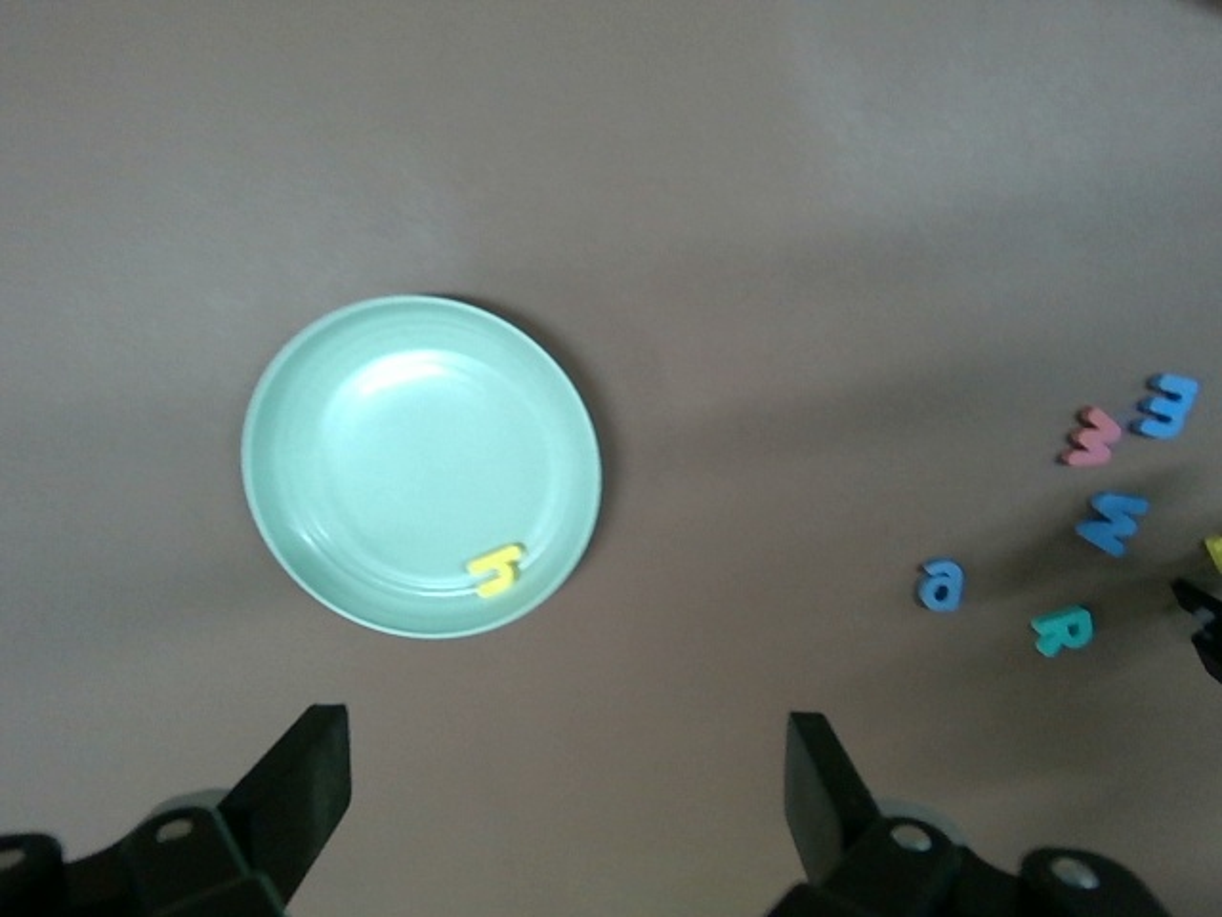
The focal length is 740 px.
Set the gripper width for the green plate: how wide is it? In meters, please. Digits only. Answer: 0.199
What depth would a depth sensor at the camera report for the green plate? In meters, please. Digits only. Answer: 0.436
